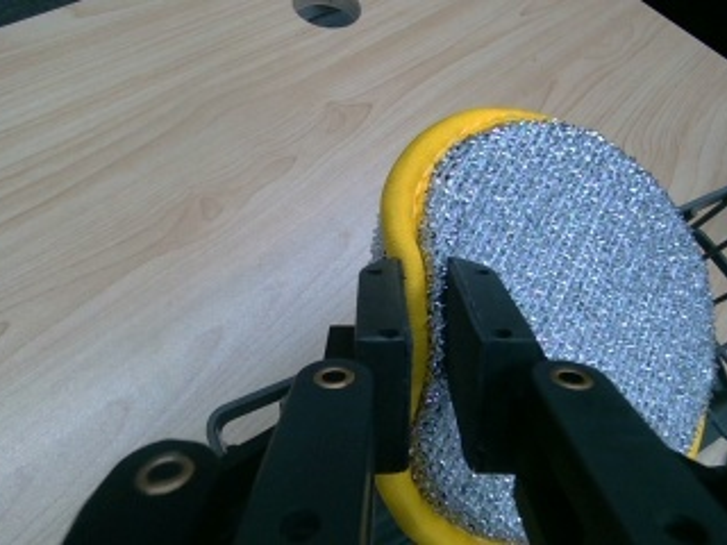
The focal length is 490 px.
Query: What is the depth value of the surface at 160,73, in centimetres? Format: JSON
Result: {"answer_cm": 30.2}
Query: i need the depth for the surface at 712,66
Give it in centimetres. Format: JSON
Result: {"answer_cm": 40.1}
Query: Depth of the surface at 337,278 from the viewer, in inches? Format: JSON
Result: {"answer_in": 10.2}
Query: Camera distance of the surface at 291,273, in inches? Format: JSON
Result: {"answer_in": 10.0}
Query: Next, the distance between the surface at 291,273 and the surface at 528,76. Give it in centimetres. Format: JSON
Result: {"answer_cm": 23.6}
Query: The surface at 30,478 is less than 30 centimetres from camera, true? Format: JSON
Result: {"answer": true}
